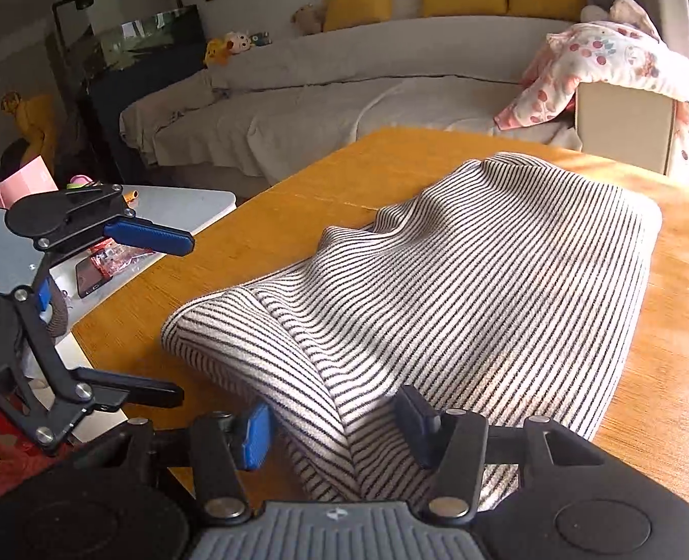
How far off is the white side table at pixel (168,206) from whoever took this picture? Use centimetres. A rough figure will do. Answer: Roughly 83 centimetres from the viewpoint.
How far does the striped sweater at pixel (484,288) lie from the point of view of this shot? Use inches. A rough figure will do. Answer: 7 inches.
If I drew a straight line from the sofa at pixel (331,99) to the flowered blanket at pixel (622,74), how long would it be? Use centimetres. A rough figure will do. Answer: ~101 centimetres
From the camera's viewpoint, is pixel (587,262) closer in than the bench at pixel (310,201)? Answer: yes
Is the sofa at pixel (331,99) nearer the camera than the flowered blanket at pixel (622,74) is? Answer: no
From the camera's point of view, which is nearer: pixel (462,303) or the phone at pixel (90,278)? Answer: It looks like pixel (462,303) is nearer.
